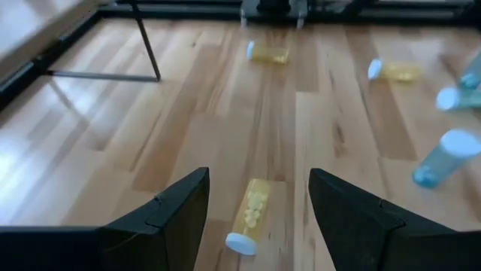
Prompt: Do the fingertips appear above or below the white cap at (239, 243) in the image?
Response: Above

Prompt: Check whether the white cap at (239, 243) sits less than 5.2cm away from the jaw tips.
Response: No

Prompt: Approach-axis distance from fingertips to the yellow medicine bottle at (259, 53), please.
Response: 0.316m

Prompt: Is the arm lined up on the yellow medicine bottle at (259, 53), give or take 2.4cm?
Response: No

